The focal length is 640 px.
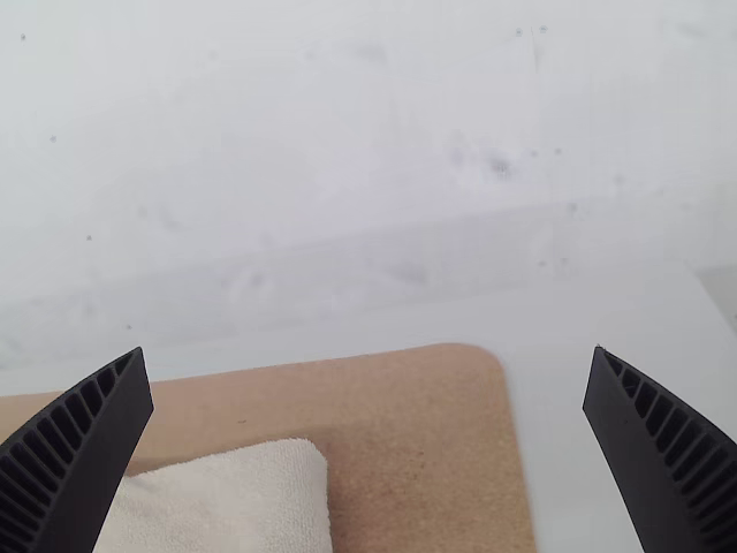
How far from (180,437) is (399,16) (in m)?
0.475

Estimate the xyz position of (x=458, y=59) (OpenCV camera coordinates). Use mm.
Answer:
(90, -253, 650)

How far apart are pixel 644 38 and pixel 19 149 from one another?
31.41 inches

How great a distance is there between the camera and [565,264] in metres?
0.791

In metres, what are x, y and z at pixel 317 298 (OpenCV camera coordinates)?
(-0.077, 0.011, 0.825)

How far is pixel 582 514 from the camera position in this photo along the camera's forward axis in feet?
1.000

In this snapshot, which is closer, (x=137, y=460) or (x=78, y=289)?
(x=137, y=460)

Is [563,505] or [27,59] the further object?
[27,59]

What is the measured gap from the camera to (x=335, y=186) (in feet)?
2.420

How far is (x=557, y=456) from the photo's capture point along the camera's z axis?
0.344 meters

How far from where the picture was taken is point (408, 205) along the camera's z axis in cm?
75.1

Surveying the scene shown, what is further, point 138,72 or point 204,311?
point 204,311

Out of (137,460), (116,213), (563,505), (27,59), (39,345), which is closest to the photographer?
(563,505)

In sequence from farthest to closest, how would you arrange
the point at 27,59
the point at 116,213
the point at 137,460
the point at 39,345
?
the point at 39,345 > the point at 116,213 > the point at 27,59 > the point at 137,460

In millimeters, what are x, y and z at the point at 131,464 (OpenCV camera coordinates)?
(-173, 123, 404)

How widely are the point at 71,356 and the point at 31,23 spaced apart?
529 mm

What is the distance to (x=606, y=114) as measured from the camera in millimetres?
678

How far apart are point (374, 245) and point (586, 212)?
10.59 inches

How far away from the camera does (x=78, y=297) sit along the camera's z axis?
0.832m

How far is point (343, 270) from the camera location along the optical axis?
801 millimetres

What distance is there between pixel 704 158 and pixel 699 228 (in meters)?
0.105

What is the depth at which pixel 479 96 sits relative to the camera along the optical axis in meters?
0.673

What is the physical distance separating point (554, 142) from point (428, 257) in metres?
0.214
